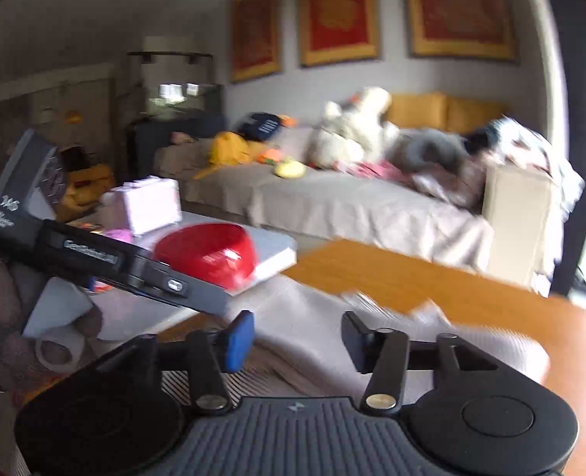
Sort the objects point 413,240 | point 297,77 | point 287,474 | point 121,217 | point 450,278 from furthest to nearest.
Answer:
point 297,77
point 413,240
point 121,217
point 450,278
point 287,474

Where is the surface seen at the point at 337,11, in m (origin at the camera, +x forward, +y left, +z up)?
(1.640, -0.322, 1.701)

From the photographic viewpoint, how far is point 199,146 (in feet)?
7.279

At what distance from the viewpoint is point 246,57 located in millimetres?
2319

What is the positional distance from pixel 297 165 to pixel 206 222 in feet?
2.581

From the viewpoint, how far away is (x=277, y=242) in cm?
79.8

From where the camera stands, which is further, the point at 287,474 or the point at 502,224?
the point at 502,224

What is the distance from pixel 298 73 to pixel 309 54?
191 mm

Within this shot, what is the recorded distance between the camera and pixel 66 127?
2695 mm

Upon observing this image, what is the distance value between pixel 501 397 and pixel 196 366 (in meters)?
0.080

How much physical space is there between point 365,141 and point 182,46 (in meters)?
2.916

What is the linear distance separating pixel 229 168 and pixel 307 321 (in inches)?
68.47

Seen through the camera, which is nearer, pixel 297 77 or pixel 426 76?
pixel 426 76

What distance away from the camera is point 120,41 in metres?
2.664

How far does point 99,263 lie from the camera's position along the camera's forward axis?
124 mm

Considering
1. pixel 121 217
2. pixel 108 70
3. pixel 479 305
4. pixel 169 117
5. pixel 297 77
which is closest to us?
pixel 479 305

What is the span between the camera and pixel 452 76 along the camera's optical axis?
4.420 feet

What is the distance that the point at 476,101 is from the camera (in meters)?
1.261

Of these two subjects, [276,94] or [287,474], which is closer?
[287,474]

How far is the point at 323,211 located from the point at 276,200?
0.289 meters

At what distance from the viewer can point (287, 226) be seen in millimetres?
1391

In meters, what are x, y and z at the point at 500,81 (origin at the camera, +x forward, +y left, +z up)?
(1.154, -1.190, 0.927)

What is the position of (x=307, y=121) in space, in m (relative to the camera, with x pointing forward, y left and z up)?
(2.106, -0.111, 0.906)
